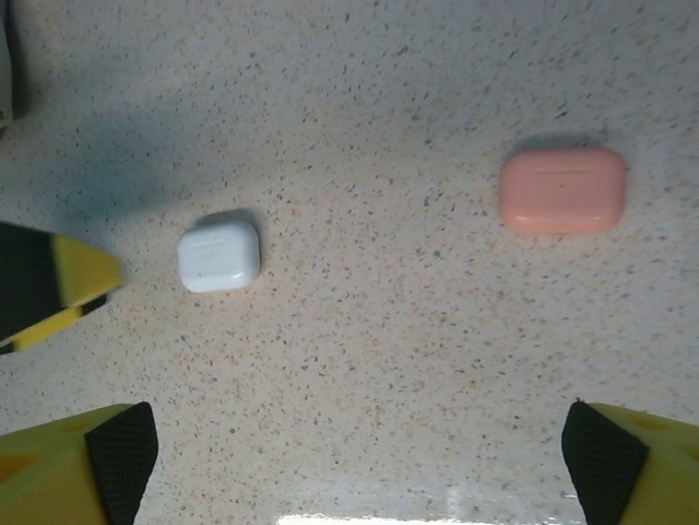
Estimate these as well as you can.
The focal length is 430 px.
farther of the shut pink case @ [563, 188] and the white case @ [217, 256]:
the white case
the white case @ [217, 256] real width:
6 cm
